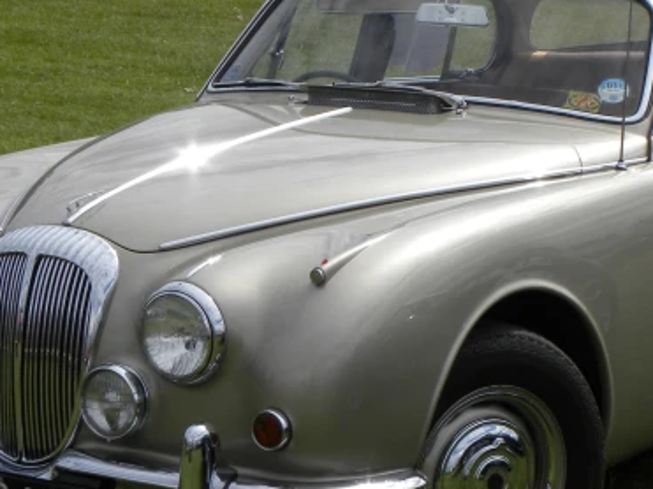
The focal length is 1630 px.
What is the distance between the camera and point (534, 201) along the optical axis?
13.2 feet

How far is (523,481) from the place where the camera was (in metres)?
3.90

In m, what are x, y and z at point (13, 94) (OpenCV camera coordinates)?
(-2.14, -1.03, 11.21)

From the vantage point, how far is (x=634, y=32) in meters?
4.63

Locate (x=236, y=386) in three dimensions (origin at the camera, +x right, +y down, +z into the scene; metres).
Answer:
(-0.19, 0.30, 3.46)

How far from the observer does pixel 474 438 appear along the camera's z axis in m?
3.74

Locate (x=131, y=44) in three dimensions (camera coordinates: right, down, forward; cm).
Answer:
(-162, -166, 1360)

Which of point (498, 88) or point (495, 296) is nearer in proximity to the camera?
point (495, 296)

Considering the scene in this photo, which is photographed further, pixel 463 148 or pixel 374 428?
pixel 463 148

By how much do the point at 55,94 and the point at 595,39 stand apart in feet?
23.3

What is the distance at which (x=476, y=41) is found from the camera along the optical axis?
4.78m

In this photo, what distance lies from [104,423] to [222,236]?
0.50 metres

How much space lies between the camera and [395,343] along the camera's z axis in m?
3.50

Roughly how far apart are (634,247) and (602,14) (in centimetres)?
85

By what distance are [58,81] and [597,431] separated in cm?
835

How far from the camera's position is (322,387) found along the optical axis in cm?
343

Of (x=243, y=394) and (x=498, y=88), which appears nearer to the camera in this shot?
(x=243, y=394)

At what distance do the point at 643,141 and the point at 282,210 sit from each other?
3.82ft

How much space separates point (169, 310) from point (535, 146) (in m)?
1.24

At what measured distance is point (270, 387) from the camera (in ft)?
11.3

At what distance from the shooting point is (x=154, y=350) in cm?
352
